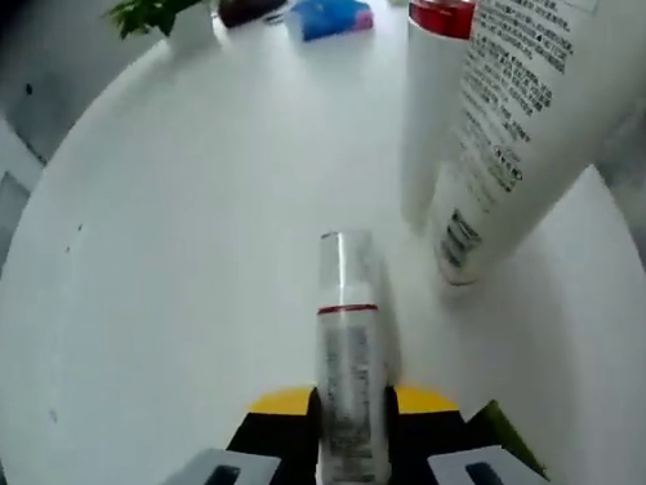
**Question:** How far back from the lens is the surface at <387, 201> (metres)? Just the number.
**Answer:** 0.173

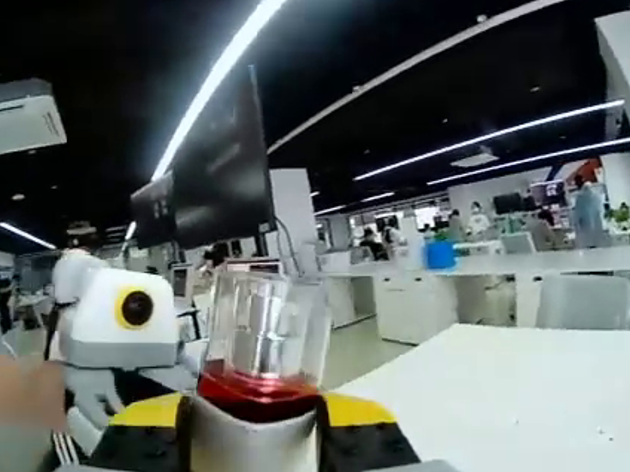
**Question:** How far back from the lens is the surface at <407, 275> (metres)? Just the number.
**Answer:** 2.862

